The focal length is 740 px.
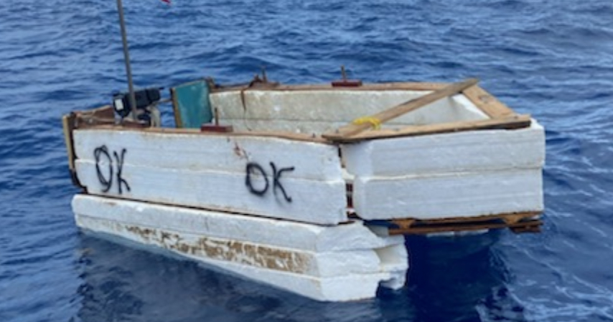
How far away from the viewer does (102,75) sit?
20.6 m

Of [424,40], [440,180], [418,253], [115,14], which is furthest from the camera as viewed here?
[115,14]

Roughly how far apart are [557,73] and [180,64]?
1053 cm

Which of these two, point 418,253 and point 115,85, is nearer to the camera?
point 418,253

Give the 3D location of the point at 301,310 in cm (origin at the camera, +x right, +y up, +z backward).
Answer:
(-5, -149, -745)

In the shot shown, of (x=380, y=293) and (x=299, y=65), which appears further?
(x=299, y=65)

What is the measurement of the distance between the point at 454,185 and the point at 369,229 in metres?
0.94

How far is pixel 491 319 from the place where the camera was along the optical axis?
7452 mm

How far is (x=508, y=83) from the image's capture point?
18462 millimetres

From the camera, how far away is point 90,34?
92.1 feet

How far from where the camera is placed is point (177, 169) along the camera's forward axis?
8.18 meters

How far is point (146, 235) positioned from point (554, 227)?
528 centimetres

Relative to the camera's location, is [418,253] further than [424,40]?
No

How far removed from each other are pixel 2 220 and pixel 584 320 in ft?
25.8

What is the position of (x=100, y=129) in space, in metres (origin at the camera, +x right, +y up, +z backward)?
(-2.48, 0.38, -8.76)

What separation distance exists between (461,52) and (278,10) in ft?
54.0

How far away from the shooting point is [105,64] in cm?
2242

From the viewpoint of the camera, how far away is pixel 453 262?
865 cm

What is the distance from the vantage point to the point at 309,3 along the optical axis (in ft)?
135

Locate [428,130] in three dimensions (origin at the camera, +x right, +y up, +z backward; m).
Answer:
(1.14, 0.29, -6.98)

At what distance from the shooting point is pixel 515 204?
23.3 ft

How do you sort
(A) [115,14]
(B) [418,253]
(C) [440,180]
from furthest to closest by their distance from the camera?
(A) [115,14], (B) [418,253], (C) [440,180]

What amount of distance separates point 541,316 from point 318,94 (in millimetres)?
4045
